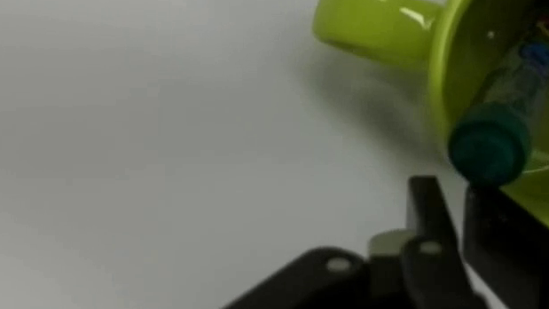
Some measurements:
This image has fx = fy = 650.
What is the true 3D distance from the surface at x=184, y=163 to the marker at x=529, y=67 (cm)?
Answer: 14.7cm
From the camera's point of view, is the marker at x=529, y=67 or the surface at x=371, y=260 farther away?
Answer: The marker at x=529, y=67
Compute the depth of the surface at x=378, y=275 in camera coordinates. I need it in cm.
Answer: 12.6cm
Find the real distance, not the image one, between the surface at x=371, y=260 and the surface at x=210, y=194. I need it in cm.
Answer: 14.7cm
